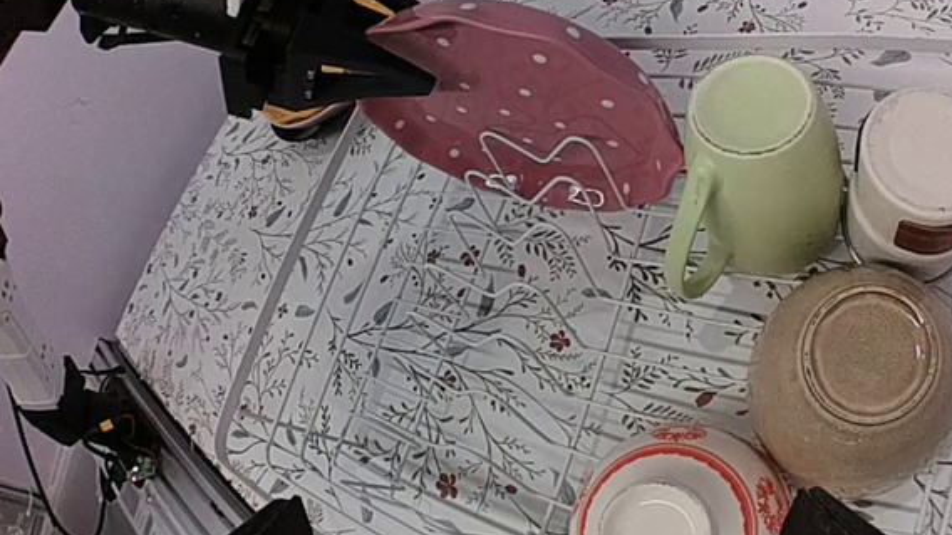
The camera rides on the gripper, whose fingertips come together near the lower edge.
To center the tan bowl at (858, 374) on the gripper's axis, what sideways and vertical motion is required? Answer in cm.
right 12.7 centimetres / down 4.6 centimetres
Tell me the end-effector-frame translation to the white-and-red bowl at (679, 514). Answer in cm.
right 5.6 centimetres / down 10.0 centimetres / forward 7.9 centimetres
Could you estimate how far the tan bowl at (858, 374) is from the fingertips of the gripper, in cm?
16.5 centimetres
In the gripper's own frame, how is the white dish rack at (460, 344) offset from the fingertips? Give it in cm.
left 5.6 centimetres / down 14.7 centimetres / forward 26.6 centimetres
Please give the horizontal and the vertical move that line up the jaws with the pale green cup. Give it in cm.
right 9.3 centimetres / up 1.6 centimetres
